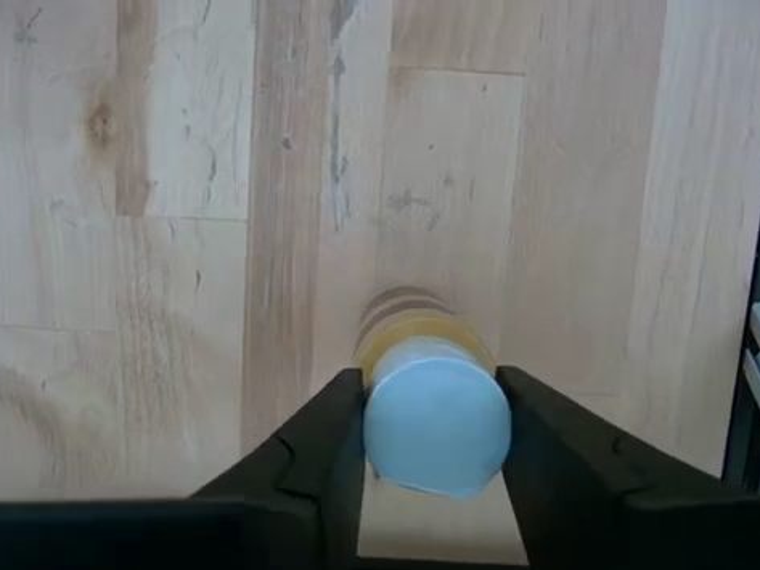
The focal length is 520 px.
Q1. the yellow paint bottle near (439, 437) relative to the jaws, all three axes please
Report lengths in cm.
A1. Right 0.1 centimetres / down 0.2 centimetres / back 1.6 centimetres.

